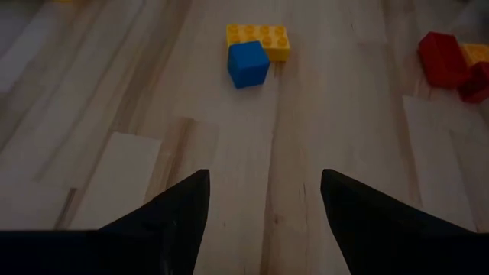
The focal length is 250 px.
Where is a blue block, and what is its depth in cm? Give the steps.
Location: (248, 61)
Edges: (244, 43), (252, 85)
Size in the image = sqrt((252 - 244)**2 + (85 - 43)**2) = 43 px
True size ~ 3.9 cm
Distance from the camera = focal length * true size / size in the image = 250 * 3.9 / 43 = 22.7 cm
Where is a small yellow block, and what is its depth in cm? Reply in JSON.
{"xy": [270, 34], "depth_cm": 25.3}
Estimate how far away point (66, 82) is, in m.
0.22
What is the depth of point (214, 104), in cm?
23.1
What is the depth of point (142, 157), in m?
0.20
